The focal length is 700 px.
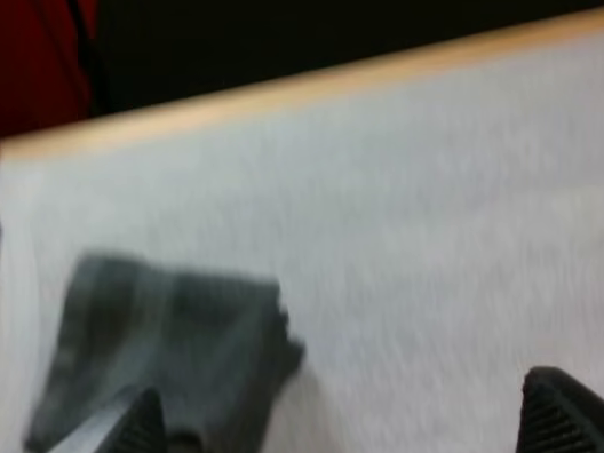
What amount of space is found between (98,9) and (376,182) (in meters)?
0.825

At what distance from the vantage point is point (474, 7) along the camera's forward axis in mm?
1119

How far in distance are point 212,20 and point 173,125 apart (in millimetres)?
480

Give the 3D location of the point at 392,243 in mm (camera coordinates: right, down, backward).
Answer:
(79, 14, -604)

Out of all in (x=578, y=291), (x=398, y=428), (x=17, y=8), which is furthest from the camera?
(x=17, y=8)

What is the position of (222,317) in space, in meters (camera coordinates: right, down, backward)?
(-0.053, 0.061, -0.467)

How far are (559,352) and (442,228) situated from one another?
15.9 cm

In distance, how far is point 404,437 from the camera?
0.458 meters

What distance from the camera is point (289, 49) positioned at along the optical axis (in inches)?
45.83

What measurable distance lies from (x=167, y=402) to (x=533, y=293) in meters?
0.289

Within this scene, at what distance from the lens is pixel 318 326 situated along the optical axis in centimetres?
54.3

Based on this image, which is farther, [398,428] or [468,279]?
[468,279]

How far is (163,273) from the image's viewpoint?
49.4cm

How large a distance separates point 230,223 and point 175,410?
0.261 meters

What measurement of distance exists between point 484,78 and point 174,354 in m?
0.504

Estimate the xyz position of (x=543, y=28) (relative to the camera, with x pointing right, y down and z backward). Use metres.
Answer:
(0.293, -0.240, -0.856)

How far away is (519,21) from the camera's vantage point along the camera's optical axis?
1092 mm

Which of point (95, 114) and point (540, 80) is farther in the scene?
point (95, 114)

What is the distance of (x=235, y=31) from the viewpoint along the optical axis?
120.1 cm

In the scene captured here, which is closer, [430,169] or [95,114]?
[430,169]

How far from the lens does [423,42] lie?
3.641 ft

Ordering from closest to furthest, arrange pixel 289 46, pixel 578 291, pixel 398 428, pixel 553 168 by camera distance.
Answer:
pixel 398 428 < pixel 578 291 < pixel 553 168 < pixel 289 46

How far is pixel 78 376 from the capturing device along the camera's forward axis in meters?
0.459
